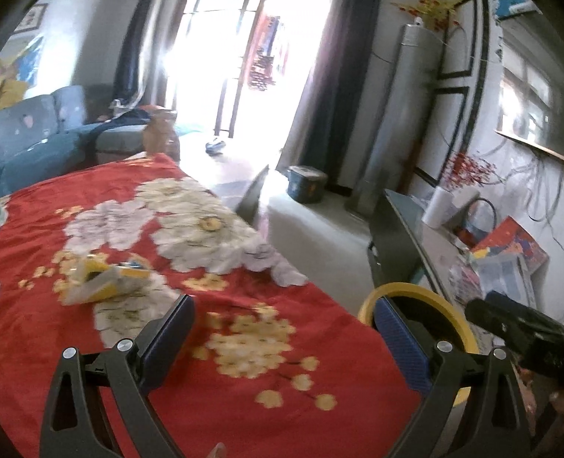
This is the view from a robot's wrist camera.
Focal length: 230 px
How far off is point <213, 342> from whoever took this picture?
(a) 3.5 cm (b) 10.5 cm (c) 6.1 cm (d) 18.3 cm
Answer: d
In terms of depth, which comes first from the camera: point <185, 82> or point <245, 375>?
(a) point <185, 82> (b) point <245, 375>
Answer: b
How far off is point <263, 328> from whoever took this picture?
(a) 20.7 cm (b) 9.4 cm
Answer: a
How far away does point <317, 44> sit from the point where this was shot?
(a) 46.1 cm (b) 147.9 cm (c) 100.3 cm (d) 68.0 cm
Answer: b
